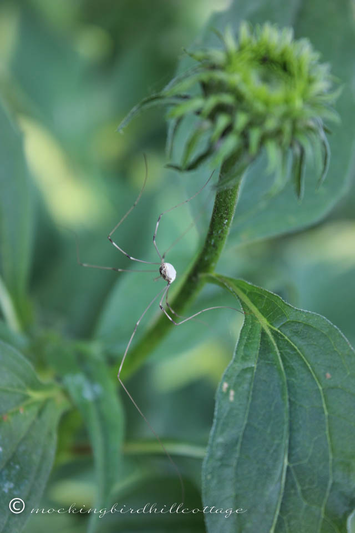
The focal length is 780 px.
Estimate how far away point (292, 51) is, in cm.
15.6
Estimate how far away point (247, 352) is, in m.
0.171
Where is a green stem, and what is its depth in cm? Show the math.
Position in the image: (195, 271)
Edge pixels: (125, 377), (240, 174)
Span in the image = sqrt((240 - 125)**2 + (377 - 174)**2) = 233 px
True span ~ 5.3 cm
Distance = focal length * true span / span in the image = 780 * 5.3 / 233 = 17.7 cm
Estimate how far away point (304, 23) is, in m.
0.215
